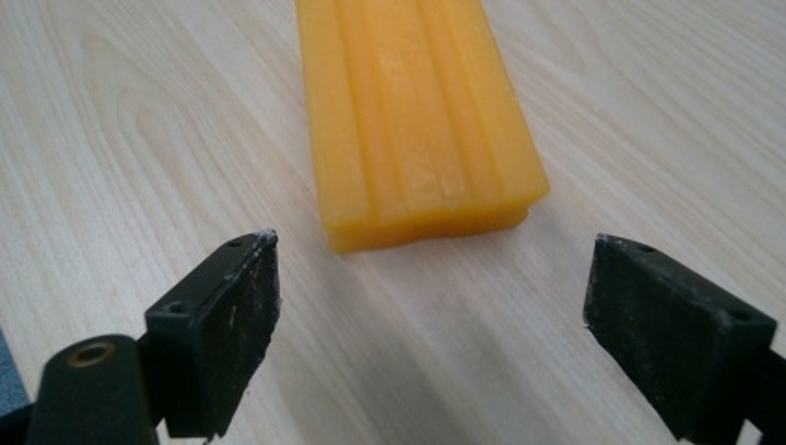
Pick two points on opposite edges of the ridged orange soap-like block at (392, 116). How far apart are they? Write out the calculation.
Physical span ≈ 7.1 cm
Opposite edges: (310, 128), (518, 100)
Apparent span = √((518 − 310)² + (128 − 100)²) = 210 px
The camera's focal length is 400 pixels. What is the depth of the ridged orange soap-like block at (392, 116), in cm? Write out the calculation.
Distance from the camera = focal length × physical span / apparent span = 400 × 7.1 / 210 = 13.5 cm
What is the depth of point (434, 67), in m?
0.14
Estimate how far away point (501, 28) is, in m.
0.19
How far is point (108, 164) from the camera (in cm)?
15.6
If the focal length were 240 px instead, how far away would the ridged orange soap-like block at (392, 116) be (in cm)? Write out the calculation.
Distance from the camera = focal length × physical span / apparent span = 240 × 7.1 / 210 = 8.1 cm
